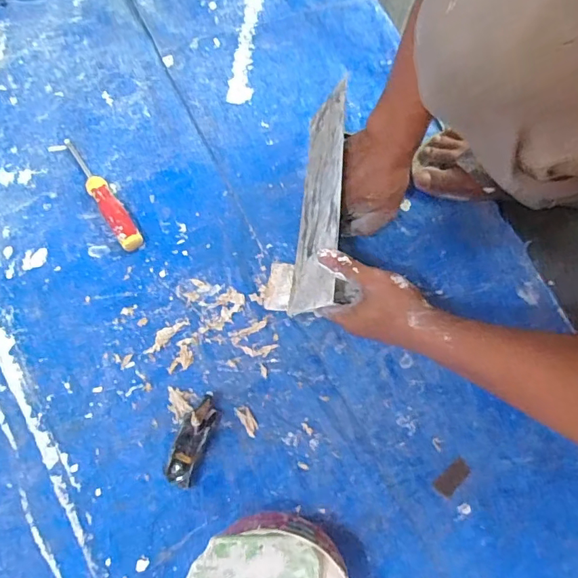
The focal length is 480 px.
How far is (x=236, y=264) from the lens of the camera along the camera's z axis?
59.2cm

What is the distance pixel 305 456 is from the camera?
1.806 feet

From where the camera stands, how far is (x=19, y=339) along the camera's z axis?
57.5 centimetres

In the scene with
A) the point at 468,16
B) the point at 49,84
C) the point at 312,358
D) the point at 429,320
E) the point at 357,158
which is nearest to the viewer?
the point at 468,16

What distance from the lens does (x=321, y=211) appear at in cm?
53.3

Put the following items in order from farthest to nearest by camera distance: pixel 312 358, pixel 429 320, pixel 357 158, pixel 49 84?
1. pixel 49 84
2. pixel 312 358
3. pixel 357 158
4. pixel 429 320

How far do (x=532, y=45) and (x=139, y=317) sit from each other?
49.3 cm

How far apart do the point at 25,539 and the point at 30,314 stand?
0.257 metres

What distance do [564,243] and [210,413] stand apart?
484 mm

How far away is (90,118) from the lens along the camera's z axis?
0.631m

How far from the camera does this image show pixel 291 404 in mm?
561

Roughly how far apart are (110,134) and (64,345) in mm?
281

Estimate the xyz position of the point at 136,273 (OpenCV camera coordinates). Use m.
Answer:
(-0.191, -0.019, 0.592)

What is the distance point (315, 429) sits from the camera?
0.555m

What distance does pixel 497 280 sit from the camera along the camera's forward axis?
584mm

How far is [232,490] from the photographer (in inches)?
21.38

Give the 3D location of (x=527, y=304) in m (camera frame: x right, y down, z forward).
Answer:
(0.288, 0.019, 0.578)

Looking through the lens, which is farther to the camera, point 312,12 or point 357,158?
point 312,12

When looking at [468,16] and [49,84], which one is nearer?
[468,16]

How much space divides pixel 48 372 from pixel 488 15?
562mm

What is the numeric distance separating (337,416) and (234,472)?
0.135 metres

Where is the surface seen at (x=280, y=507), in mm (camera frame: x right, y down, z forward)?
(-10, 248, 540)

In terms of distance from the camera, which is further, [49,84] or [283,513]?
[49,84]
